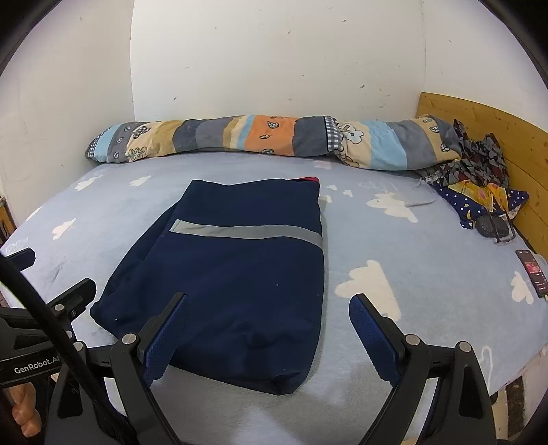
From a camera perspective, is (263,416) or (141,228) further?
(141,228)

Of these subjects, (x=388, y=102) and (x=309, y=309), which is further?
(x=388, y=102)

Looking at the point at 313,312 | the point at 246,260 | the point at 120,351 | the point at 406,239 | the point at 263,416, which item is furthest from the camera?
the point at 406,239

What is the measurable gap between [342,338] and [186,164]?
0.701 m

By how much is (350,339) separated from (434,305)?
5.73 inches

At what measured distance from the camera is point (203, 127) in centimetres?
71.3

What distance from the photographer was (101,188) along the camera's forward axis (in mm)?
566

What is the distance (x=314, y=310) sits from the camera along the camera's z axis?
0.206 meters

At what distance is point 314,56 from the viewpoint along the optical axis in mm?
862

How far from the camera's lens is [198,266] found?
0.241m

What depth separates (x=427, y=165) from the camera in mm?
556

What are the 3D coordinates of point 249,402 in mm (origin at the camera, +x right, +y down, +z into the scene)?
(-20, 161, 156)

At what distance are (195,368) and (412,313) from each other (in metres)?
0.266

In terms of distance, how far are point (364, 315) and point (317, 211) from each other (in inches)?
10.34

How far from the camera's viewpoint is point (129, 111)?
3.478ft

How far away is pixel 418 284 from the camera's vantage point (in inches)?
9.97

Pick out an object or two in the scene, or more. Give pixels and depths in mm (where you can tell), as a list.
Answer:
- patchwork bolster [267, 140]: 691 mm
- phone [533, 272]

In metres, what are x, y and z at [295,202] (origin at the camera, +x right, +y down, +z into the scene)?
(0.041, -0.054, 0.339)
